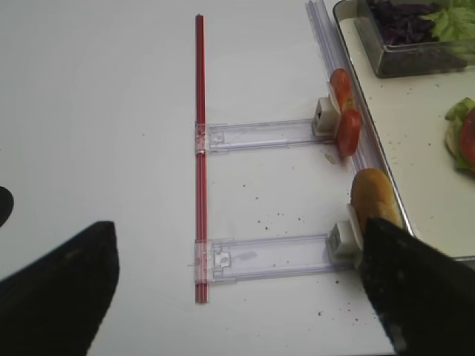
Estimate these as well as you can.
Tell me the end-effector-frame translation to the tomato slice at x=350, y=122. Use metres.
It's 0.107 m to the right, 0.021 m down and 0.228 m forward in the gripper's frame.
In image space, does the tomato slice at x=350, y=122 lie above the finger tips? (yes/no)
Yes.
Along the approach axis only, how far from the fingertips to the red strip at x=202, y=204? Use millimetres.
It's 221 mm.
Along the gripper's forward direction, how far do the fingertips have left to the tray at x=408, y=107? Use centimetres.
30.7 cm along the approach axis.
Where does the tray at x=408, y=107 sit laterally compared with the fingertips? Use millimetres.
About 196 mm to the right, I think.
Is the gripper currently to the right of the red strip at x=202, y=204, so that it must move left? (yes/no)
Yes
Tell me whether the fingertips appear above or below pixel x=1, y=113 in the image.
The fingertips appear below pixel x=1, y=113 in the image.
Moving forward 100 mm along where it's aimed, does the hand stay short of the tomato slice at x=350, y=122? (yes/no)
Yes
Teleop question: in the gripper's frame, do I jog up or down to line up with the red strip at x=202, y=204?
In the gripper's own frame, pointing straight at the red strip at x=202, y=204 requires the gripper to move down.
